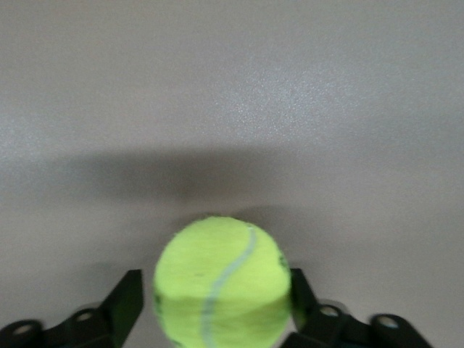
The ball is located 54 millimetres from the end effector's fingertips.
